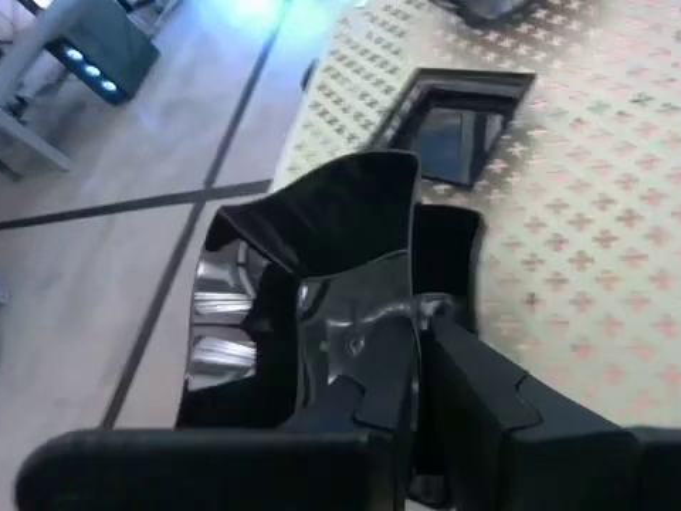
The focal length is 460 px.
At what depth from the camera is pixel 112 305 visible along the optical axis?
73.45 inches

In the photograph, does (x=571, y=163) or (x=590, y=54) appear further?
(x=590, y=54)

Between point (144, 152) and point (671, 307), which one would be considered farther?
point (144, 152)

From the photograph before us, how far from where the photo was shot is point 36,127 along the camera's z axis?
3390 millimetres

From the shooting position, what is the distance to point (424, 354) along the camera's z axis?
0.098 m

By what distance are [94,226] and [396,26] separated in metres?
2.326

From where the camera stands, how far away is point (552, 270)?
0.503ft

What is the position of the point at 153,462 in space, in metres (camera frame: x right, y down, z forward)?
(-0.014, 0.016, 0.037)

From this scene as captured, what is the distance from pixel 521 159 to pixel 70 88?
4.100 metres

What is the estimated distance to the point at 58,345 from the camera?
6.245 ft

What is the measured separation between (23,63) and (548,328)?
11.277 feet

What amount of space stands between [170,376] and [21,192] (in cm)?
213.1

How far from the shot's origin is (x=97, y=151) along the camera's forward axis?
277.1 centimetres

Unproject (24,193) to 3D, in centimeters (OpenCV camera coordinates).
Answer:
(-188.9, -37.0, 291.2)

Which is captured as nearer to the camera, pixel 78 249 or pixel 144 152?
pixel 78 249

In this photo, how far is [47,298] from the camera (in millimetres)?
2135

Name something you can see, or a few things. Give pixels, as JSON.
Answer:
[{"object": "black plate", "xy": [327, 249]}]

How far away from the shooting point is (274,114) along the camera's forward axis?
2060mm
